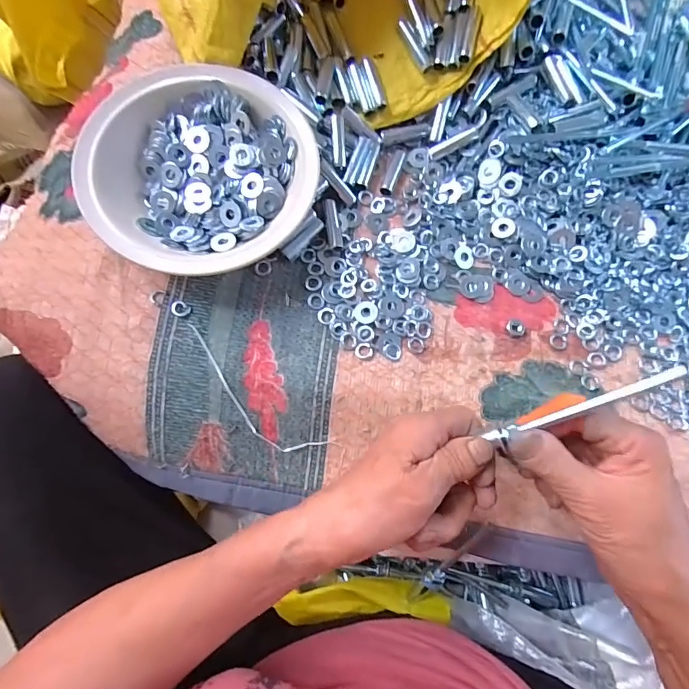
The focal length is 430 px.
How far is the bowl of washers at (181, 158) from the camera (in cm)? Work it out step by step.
Edges: (71, 170), (320, 170)
Real size: about 19.3 cm
Size in the image = 320 - 71 = 249 px
Depth = focal length * real size / size in the image = 430 * 19.3 / 249 = 33.3 cm
